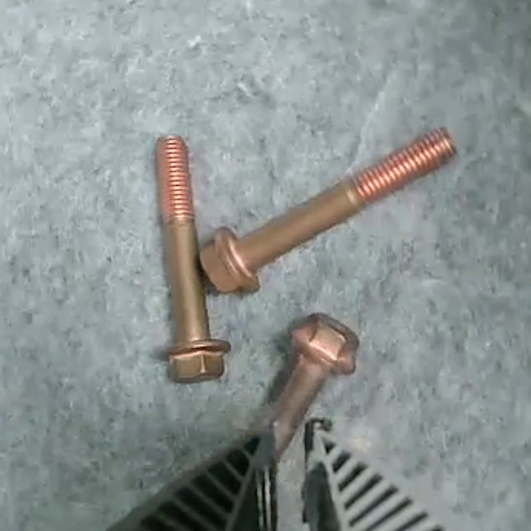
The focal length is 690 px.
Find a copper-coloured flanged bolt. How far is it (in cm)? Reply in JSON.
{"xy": [196, 356], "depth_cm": 19.6}
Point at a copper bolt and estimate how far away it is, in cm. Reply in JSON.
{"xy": [230, 260], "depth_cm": 19.1}
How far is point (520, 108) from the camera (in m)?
0.179
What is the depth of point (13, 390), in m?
0.235
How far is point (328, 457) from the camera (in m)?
0.115
